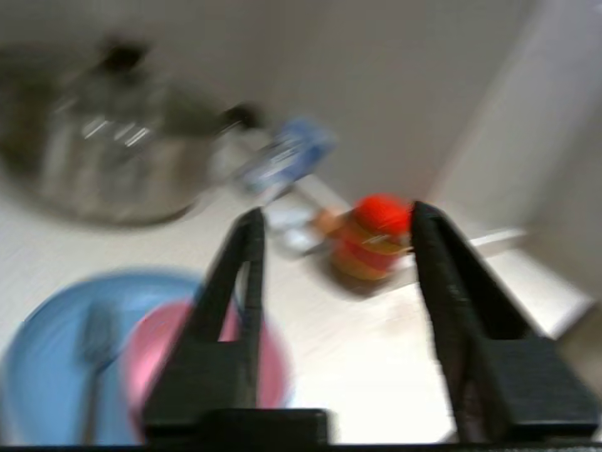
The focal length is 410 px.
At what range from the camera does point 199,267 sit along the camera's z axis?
1.365ft

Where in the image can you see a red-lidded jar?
(374, 245)

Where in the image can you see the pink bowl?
[155,351]

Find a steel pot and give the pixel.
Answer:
(104, 169)

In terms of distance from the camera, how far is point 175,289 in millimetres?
345

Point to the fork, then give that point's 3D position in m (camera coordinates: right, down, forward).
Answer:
[95, 351], at (-0.145, 0.088, 0.286)

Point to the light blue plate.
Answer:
(47, 351)

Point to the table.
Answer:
(374, 371)

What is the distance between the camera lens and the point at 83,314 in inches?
12.06

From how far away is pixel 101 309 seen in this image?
1.027 ft
